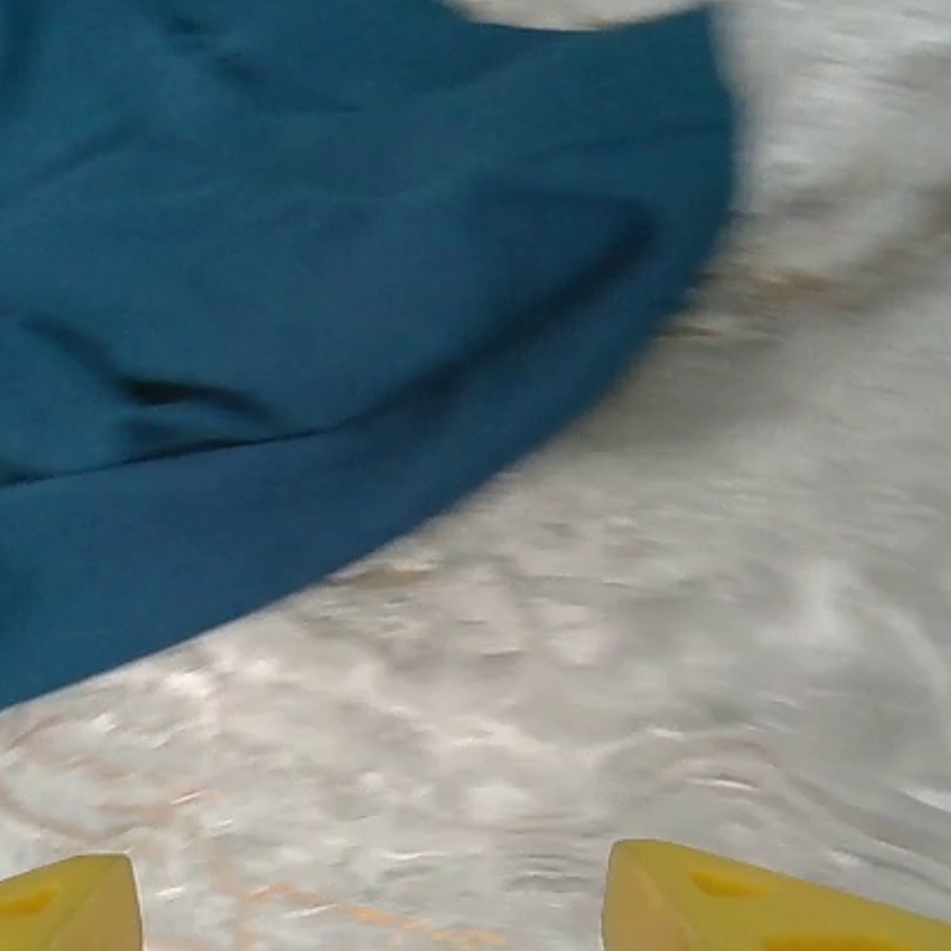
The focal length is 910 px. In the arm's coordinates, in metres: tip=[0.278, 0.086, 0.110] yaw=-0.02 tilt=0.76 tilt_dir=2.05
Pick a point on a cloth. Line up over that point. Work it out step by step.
Cloth: pixel (241, 336)
Where the gripper would land: (571, 814)
Gap right in the image: about -0.064 m
Gap up in the image: about 0.106 m
Image right, in the arm's axes = (cos(yaw), sin(yaw)) = (cos(-0.02), sin(-0.02)) = (1.000, -0.020)
Image up, in the arm's axes = (-sin(yaw), cos(yaw)) = (0.020, 1.000)
Move = gap right * image right + gap up * image up = -0.064 * (1.000, -0.020) + 0.106 * (0.020, 1.000) = (-0.062, 0.107) m
New position = tip + move = (0.278, 0.086) + (-0.062, 0.107) = (0.216, 0.193) m
Distance to move = sqrt((-0.062)^2 + 0.107^2) = 0.124 m
Lined up to begin with (within 0.02 m)? 0.124 >= 0.02, so no
